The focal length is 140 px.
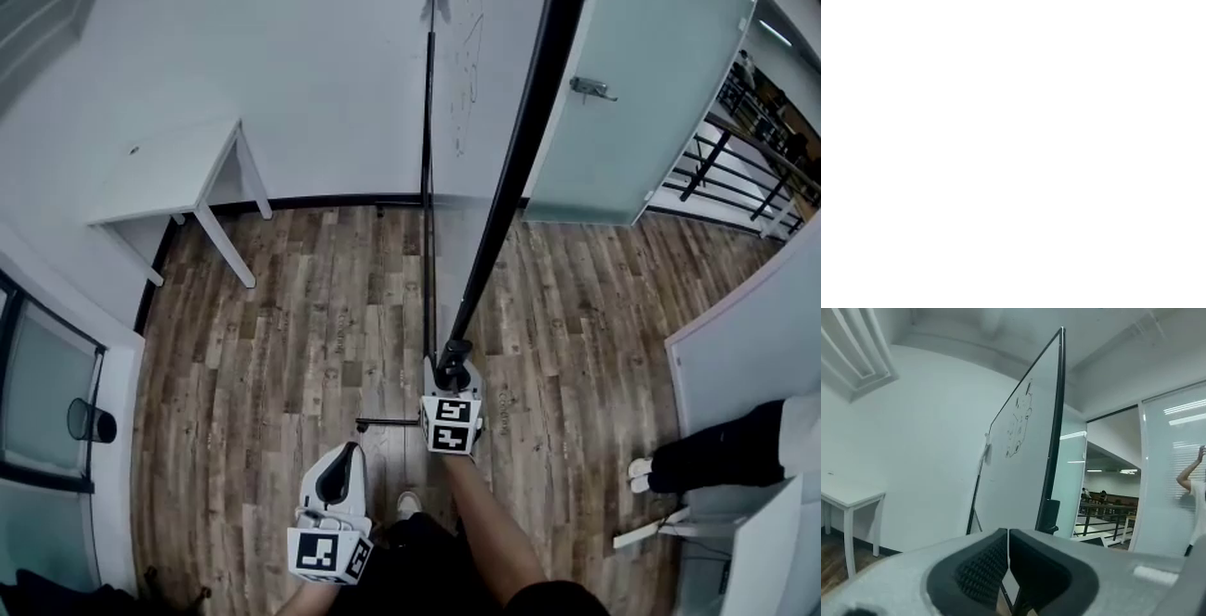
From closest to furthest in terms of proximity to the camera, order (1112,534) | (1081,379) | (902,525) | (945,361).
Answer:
(902,525) < (945,361) < (1081,379) < (1112,534)

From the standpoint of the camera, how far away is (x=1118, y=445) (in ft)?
9.319

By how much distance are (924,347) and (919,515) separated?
2.170m

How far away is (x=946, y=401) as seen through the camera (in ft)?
4.664

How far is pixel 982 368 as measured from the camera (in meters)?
1.618

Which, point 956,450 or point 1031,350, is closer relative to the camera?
point 956,450

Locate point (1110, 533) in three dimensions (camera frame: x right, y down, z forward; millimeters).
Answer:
(2631, 1928, 3118)

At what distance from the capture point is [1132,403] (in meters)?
1.513

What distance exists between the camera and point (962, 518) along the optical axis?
4.652 ft

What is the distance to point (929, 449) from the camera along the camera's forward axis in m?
1.330

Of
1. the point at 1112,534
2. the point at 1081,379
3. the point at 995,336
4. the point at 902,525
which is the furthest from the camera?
the point at 1112,534

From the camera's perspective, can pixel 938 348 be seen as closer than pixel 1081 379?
Yes

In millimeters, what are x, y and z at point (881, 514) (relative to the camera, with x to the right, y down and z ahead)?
(-1389, 562, 1088)

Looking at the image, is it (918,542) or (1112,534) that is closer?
(918,542)

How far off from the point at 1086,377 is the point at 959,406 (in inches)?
96.11

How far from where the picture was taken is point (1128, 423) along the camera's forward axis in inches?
121.10

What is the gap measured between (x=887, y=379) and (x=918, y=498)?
1.466 metres

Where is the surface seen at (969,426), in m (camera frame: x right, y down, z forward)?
(-0.490, -0.405, 1.508)

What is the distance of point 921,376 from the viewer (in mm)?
1314

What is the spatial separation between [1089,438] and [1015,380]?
1.666m

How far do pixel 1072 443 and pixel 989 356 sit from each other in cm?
178.9

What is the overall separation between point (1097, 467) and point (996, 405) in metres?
3.562

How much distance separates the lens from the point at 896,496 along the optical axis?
1.171 meters
